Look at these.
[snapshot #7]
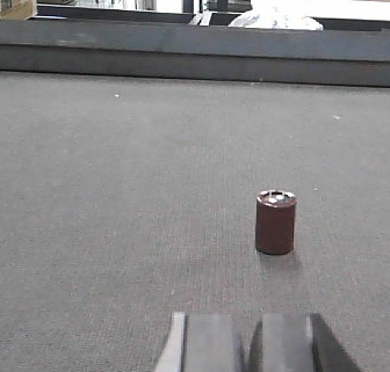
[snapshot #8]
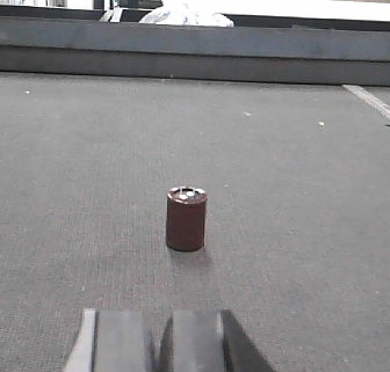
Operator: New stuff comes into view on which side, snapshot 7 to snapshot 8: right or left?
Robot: Right
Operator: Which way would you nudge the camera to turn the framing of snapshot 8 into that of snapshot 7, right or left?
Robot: Left
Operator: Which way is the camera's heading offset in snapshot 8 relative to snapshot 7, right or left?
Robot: Right
